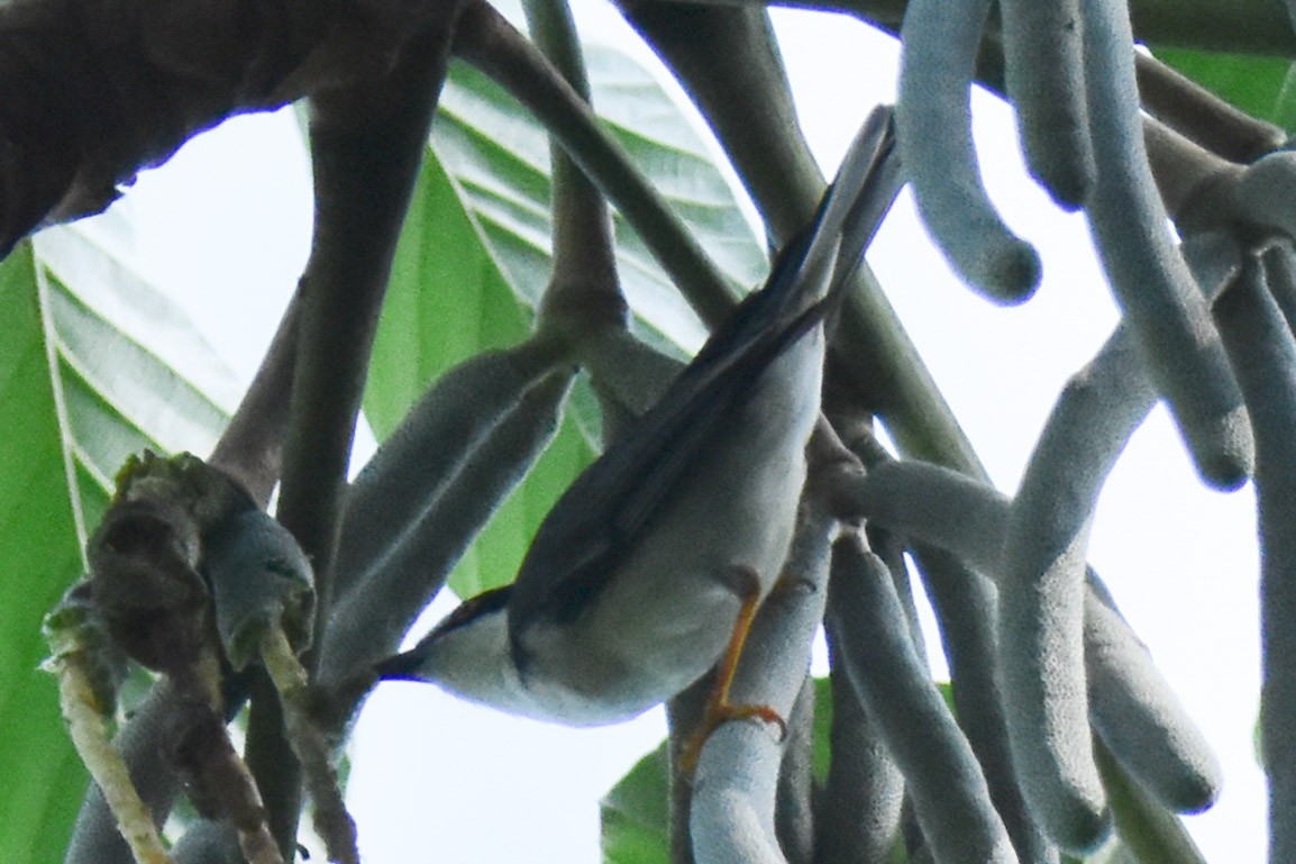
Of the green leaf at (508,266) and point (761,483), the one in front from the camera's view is point (761,483).
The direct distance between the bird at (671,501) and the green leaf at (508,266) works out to 17.7 cm.
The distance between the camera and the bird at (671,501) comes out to 43.6 cm.
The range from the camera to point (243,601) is 33.0 cm.
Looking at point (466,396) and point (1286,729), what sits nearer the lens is point (1286,729).
